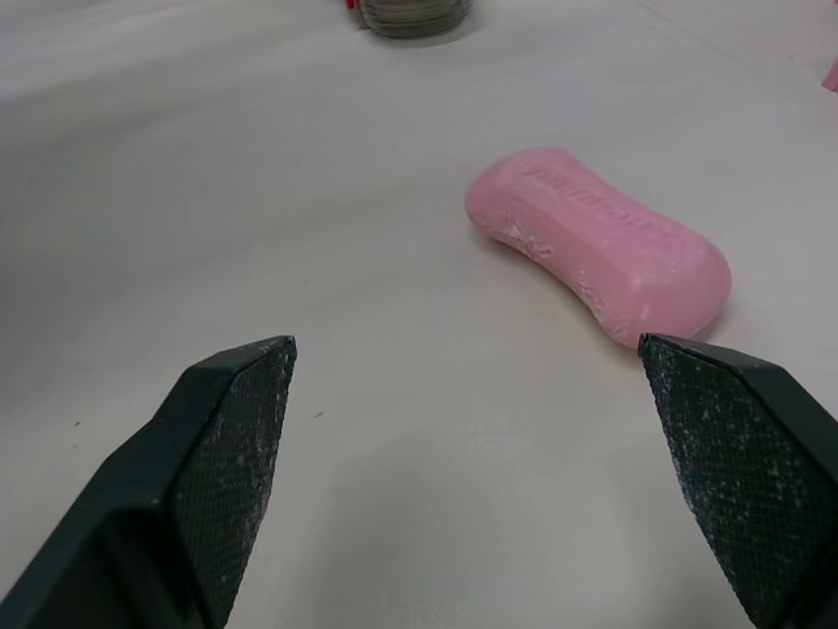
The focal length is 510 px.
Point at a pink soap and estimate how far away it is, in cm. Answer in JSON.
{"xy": [596, 241], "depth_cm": 15.2}
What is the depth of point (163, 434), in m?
0.06
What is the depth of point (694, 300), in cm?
14.0
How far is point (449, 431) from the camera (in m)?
0.13
